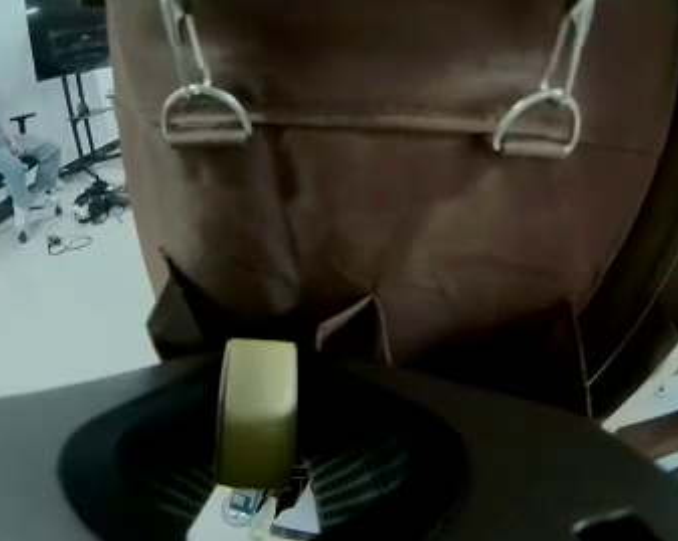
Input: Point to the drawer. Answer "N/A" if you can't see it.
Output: N/A
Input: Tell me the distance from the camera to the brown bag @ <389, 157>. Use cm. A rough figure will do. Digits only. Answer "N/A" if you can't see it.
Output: 10
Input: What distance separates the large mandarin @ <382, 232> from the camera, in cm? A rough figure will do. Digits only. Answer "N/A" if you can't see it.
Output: N/A
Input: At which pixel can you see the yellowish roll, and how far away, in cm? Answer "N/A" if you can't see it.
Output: <256, 407>, 9 cm
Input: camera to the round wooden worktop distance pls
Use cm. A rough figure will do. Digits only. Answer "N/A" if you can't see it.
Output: N/A
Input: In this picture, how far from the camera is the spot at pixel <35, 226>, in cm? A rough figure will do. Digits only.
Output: 161
